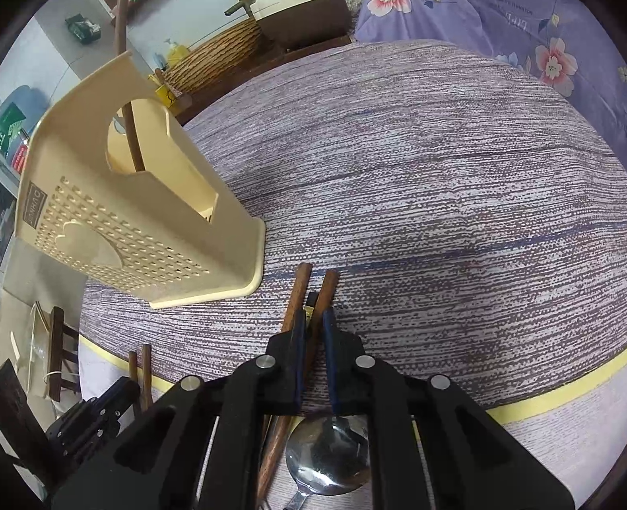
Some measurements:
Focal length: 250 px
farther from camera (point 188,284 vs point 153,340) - Point 153,340
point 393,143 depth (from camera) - 6.8 in
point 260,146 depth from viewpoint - 9.4 in
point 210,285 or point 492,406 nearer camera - Point 492,406
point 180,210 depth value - 3.9 in
